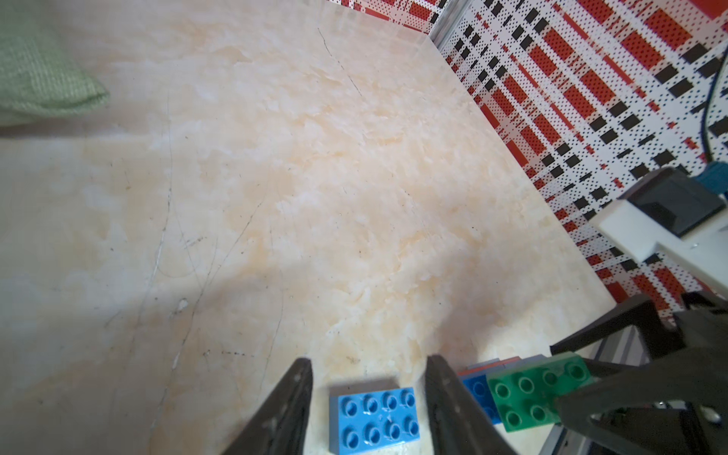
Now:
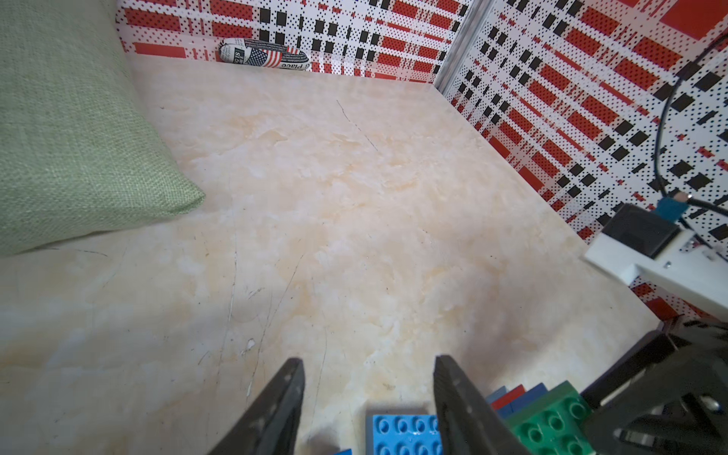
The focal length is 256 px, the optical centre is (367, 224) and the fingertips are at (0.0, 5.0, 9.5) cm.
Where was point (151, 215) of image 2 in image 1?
[7, 107]
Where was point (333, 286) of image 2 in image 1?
[296, 243]
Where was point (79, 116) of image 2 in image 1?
out of view
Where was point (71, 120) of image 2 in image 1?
out of view
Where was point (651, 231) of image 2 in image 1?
[689, 204]
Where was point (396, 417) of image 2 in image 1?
[365, 396]
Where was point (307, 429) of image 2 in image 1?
[250, 408]
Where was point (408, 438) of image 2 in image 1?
[378, 417]
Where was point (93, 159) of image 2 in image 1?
out of view
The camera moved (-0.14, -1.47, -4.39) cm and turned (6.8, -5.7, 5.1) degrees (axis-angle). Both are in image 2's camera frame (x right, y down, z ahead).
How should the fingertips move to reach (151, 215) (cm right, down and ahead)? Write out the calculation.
Same point in image 1: (7, 107)
Lens distortion: small
With the camera's turn undone = (7, 107) rotated by (-6.8, 5.7, -5.1) degrees = (78, 179)
Shift in x = 78 − 151 = -73 px
Pixels from centre = 78 − 367 = -289 px
Depth = (focal length × move right − pixels from centre × move ahead) ÷ shift = (256 × (-0.14) − (-289) × (-4.39)) ÷ (-73) = (-35.84 − 1268.71) ÷ (-73) = -1304.55 ÷ (-73) = 17.9 cm
Right of the camera = (x − centre x) × depth ÷ focal length = (151 − 367) × 17.9 ÷ 256 = -15.1 cm
Down from the camera = (y − centre y) × depth ÷ focal length = (215 − 224) × 17.9 ÷ 256 = -0.6 cm
From the fingertips = (right, down, depth) − fingertips = (-15.1, -0.6, 17.9) − (0.0, 5.0, 9.5) = (-15.1, -5.6, 8.4) cm
Between the fingers? no
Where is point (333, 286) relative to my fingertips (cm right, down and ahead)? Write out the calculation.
Same point in image 1: (296, 243)
Lens distortion: small
With the camera's turn undone = (296, 243) rotated by (-6.8, 5.7, -5.1) degrees = (325, 278)
Shift in x = 325 − 333 = -8 px, too small to triangulate
Estimated depth ≈ 28.0 cm
Right of the camera ≈ -3.7 cm
Down from the camera ≈ 6.3 cm
From the fingertips = (right, down, depth) − fingertips = (-3.7, 6.3, 28.0) − (0.0, 5.0, 9.5) = (-3.7, 1.3, 18.5) cm
Between the fingers? no
